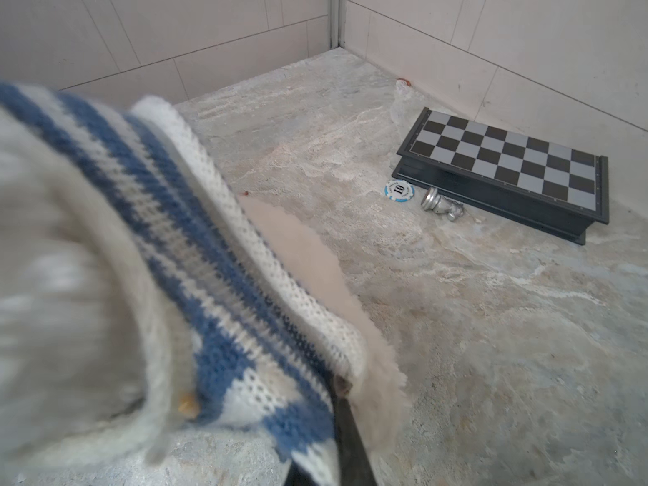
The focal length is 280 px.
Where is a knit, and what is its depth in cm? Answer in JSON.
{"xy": [202, 247], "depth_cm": 7.6}
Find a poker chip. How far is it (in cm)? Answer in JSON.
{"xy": [400, 191], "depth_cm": 39.6}
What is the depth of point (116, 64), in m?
0.51
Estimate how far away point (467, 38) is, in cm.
47.0
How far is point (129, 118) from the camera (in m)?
0.08
